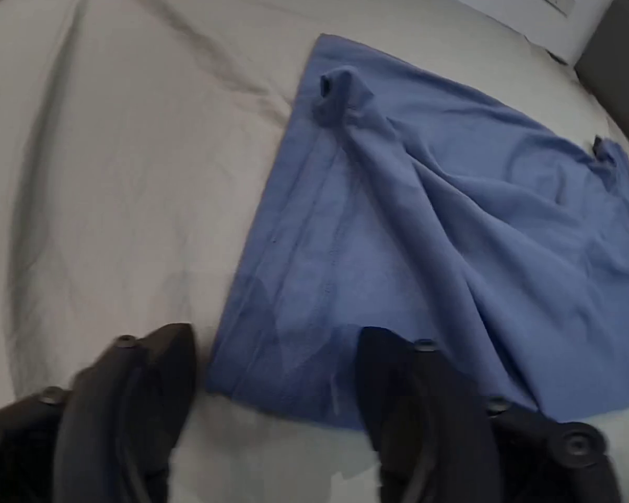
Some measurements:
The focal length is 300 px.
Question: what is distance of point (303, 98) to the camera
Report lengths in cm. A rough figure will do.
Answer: 19 cm

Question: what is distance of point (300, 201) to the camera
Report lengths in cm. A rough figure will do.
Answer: 15 cm

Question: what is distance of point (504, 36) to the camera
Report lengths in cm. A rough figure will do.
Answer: 63 cm

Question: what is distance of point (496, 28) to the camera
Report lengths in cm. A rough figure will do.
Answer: 66 cm

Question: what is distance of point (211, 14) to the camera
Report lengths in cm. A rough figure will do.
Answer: 23 cm

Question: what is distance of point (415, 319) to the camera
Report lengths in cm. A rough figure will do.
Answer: 16 cm

